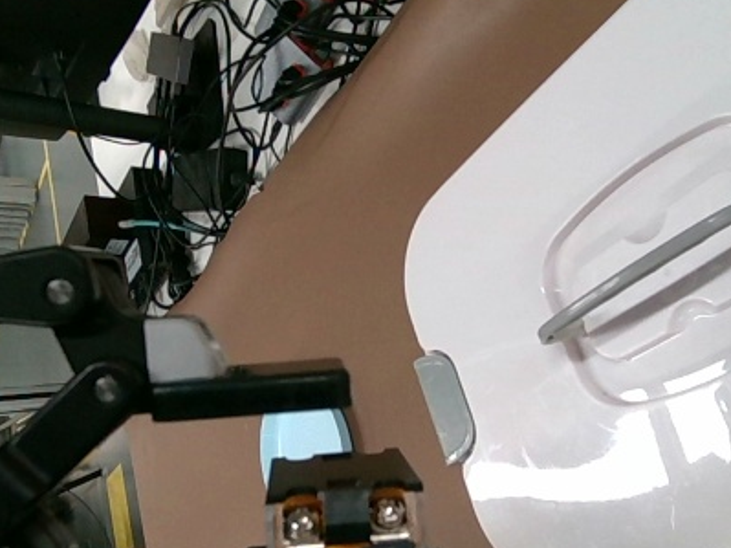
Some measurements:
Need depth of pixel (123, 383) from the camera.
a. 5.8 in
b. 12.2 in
a
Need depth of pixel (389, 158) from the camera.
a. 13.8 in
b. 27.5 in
b
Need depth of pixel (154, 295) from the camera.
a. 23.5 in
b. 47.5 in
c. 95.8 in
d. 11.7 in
b
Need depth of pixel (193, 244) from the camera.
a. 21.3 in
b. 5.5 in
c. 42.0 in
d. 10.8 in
c
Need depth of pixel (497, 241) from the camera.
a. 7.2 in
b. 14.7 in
b
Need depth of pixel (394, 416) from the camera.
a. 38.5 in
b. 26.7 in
b
